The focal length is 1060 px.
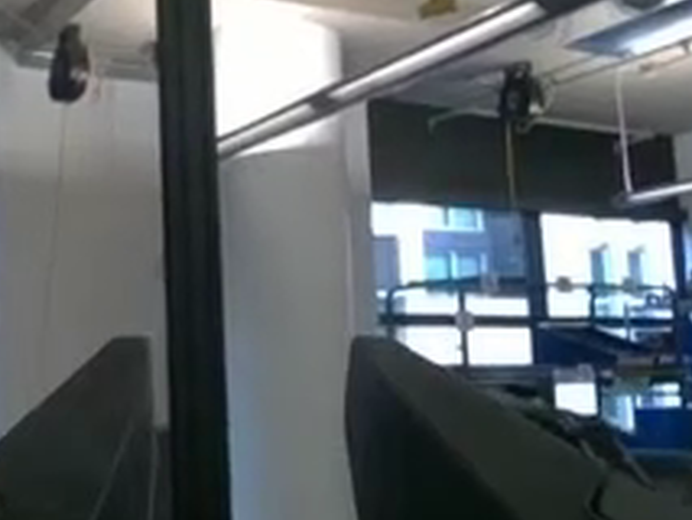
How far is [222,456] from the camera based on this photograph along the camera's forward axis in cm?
77.4

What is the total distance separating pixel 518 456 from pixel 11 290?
468.3 cm

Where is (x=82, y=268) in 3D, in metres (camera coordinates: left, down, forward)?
(1.196, 0.037, 4.655)

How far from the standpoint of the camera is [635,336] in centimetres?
562.3

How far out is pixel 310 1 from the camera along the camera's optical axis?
4.26 meters

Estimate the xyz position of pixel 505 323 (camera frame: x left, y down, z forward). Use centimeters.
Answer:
(-76.0, 30.7, 547.1)

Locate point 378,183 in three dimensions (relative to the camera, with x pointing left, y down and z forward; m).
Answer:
(-0.142, -0.393, 5.438)

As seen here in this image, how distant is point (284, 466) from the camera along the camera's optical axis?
181.52 inches

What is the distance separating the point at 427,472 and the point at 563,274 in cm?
568.8

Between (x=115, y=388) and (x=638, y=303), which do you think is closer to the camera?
(x=115, y=388)

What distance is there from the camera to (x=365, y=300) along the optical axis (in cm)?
515.2

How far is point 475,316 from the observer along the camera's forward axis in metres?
5.42

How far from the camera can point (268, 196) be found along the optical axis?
4.85m

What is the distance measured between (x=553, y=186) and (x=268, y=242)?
183.2cm

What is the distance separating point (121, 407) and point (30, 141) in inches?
190.85

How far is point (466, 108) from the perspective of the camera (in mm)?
5731

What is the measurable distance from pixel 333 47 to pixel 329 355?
1.37m

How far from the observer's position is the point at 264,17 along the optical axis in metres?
4.55

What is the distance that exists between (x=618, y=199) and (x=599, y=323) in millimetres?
750
